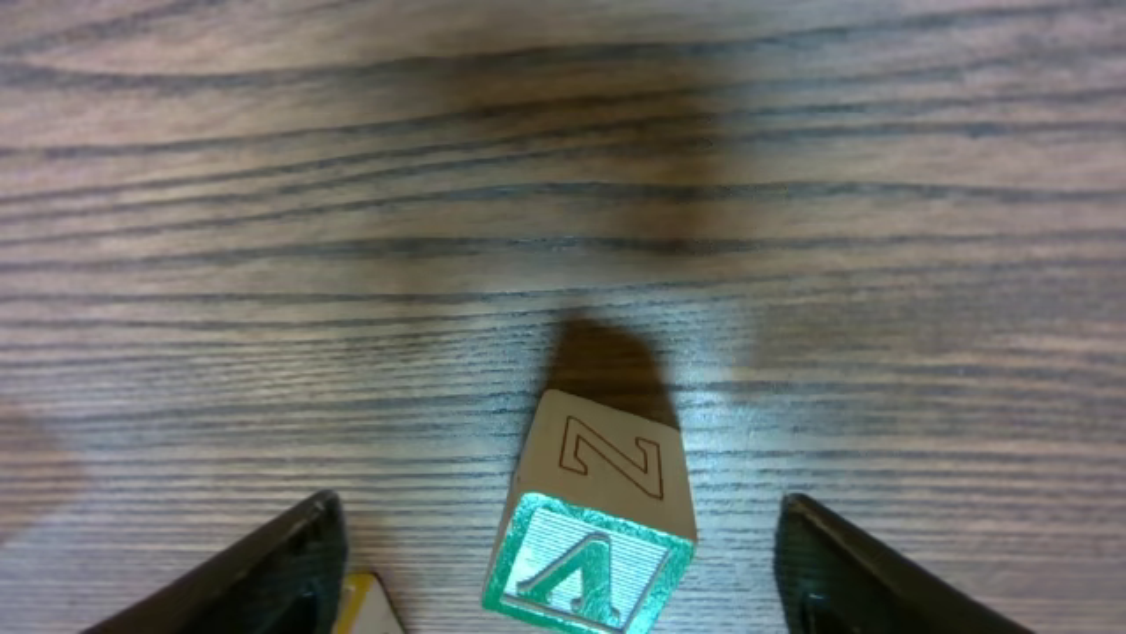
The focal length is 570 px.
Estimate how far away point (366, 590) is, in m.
0.138
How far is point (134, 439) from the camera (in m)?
0.133
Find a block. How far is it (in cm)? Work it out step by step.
Position in the image: (595, 536)
Edges: (509, 495), (692, 554)
Apparent size = sqrt((692 - 509)**2 + (554 - 495)**2) = 192 px
Actual size ~ 3.1 cm
Depth = focal length * actual size / apparent size = 570 * 3.1 / 192 = 9.2 cm
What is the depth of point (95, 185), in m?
0.108
